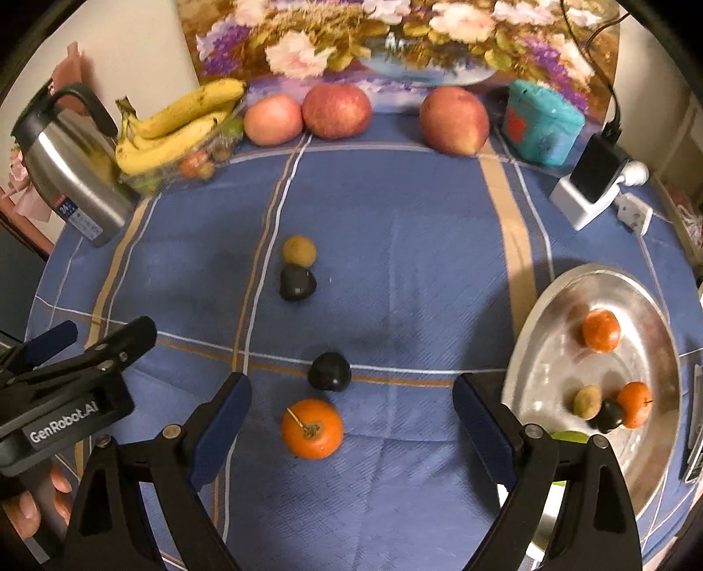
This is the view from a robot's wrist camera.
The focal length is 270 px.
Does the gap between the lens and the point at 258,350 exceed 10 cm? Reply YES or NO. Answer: YES.
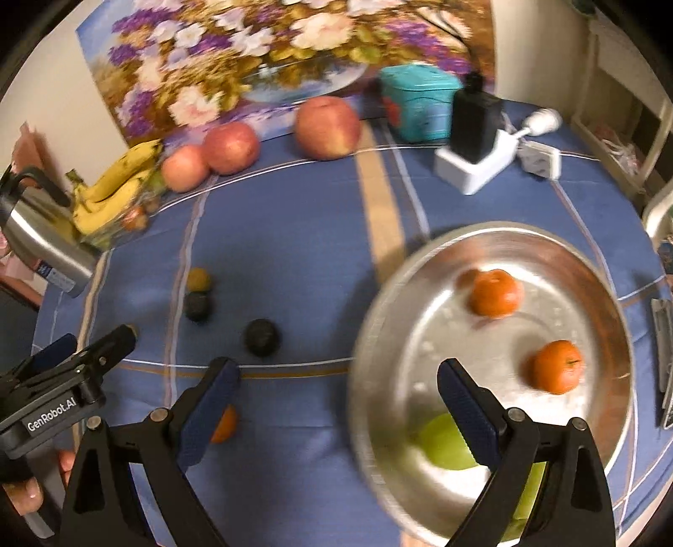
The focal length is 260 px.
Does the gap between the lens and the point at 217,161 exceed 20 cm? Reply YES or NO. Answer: YES.
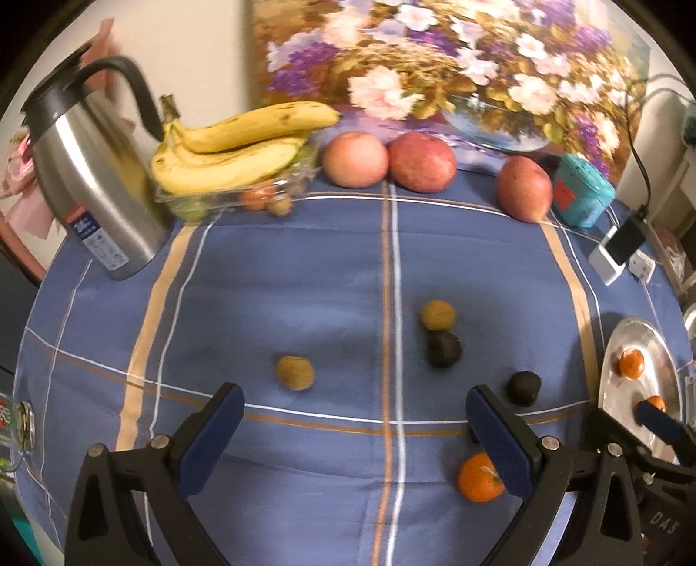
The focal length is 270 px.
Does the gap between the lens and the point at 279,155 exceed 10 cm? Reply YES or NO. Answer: YES.
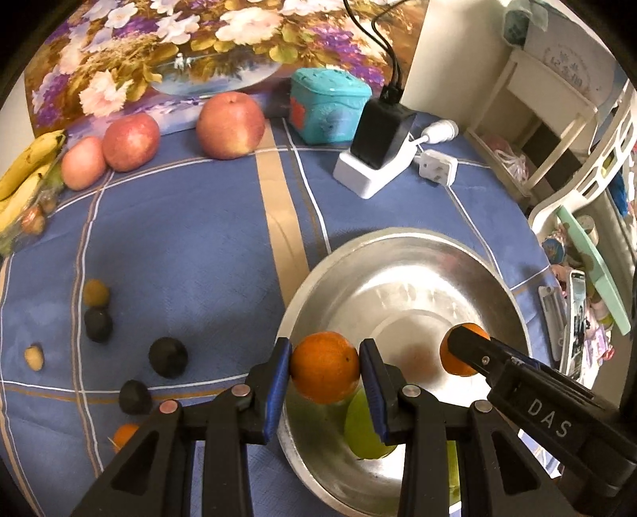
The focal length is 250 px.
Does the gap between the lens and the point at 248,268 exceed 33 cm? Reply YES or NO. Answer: NO.
